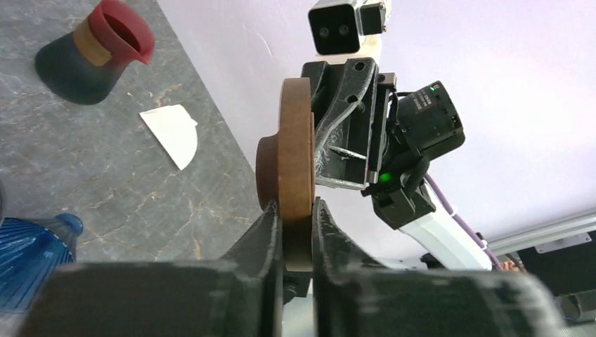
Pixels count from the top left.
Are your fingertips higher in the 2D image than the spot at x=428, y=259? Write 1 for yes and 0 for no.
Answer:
1
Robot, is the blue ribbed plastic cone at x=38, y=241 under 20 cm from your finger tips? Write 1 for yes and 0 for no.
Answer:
0
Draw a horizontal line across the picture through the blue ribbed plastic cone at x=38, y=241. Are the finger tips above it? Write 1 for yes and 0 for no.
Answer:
1
